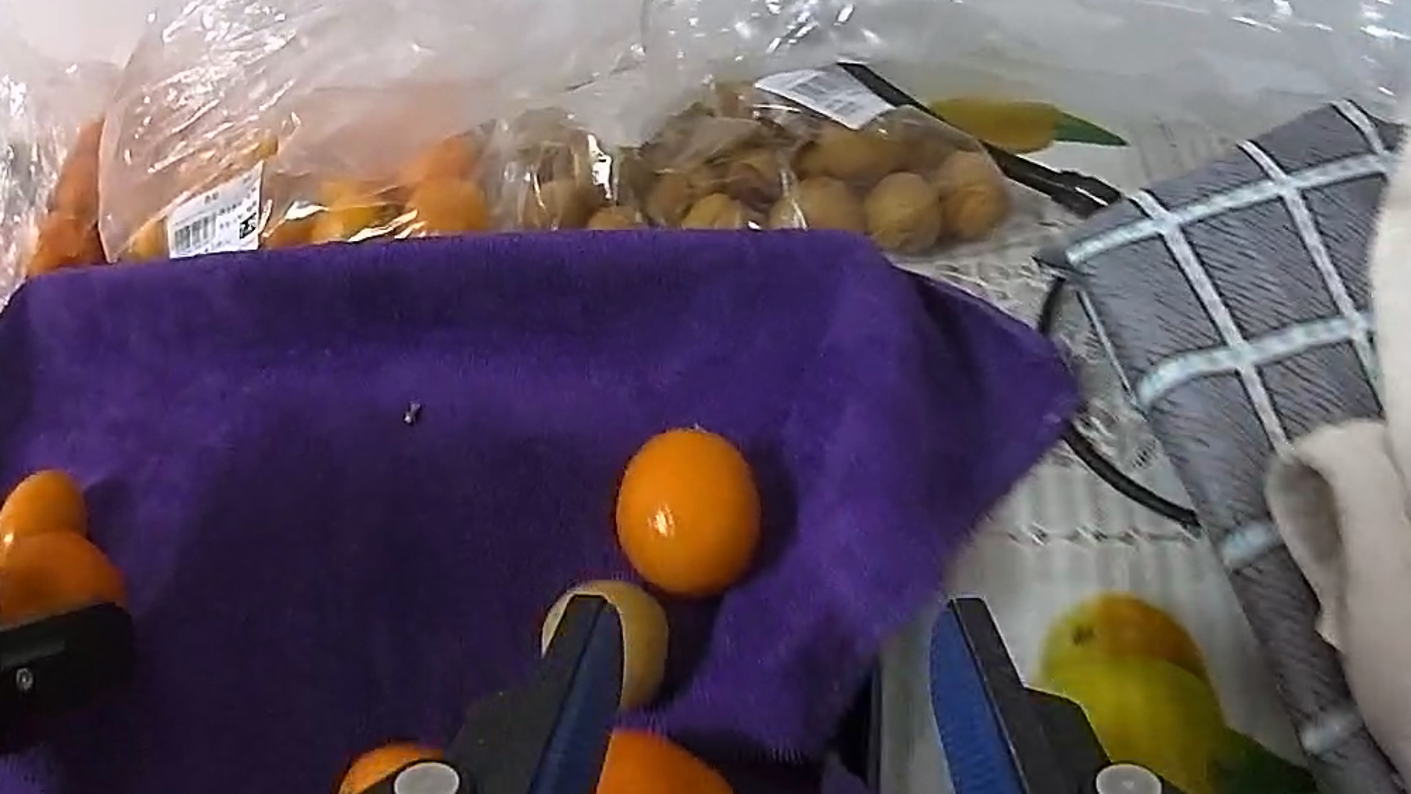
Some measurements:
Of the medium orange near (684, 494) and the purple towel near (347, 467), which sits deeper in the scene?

The purple towel

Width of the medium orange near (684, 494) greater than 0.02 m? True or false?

True

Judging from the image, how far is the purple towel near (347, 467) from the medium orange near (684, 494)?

Roughly 108 mm

